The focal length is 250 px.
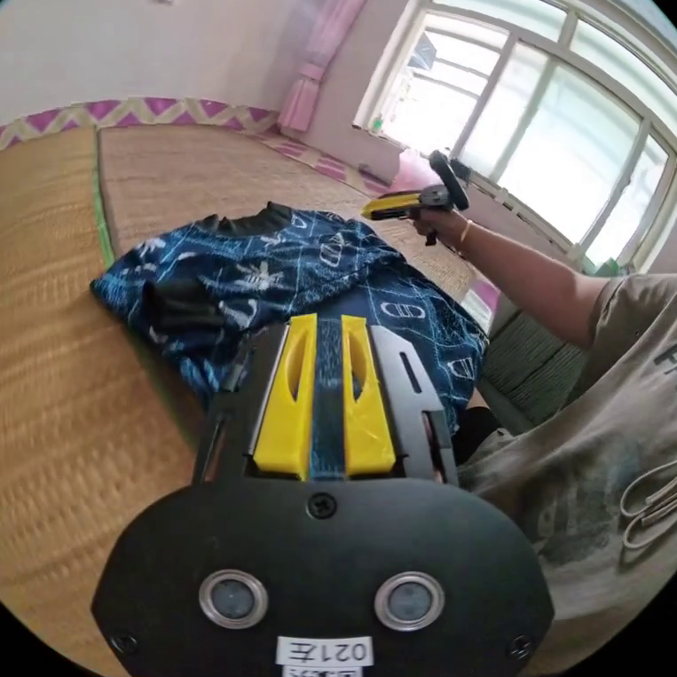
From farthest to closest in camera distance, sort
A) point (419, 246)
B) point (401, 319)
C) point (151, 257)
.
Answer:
1. point (419, 246)
2. point (401, 319)
3. point (151, 257)

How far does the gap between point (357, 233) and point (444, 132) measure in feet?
5.66

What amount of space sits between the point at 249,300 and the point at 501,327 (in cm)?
186.2

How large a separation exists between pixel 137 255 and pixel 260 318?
0.27 m

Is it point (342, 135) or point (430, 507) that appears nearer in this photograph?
point (430, 507)

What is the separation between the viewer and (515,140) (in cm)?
118.3

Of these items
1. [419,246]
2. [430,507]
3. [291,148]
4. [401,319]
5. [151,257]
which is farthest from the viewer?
[291,148]

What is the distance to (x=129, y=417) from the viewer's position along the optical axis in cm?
22.2

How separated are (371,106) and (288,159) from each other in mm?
1127

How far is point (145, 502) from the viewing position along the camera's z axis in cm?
17.8

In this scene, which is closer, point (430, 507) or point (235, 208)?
point (430, 507)

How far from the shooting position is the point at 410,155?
118.7cm

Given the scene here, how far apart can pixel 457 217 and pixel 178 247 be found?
0.56 metres

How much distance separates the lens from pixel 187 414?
26.1 cm

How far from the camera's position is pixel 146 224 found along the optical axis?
42.0cm

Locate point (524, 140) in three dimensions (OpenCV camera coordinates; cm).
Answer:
(139.4, -139.5, 114.7)

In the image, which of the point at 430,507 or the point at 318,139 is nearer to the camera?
the point at 430,507

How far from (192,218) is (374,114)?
203.6 cm

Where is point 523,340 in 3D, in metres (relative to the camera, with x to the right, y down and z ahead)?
(1.307, 0.039, 1.500)

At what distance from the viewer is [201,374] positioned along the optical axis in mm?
276

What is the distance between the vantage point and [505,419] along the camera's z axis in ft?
5.46

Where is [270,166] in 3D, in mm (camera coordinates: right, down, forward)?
(-332, -832, 1008)

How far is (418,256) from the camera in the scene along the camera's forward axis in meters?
0.82
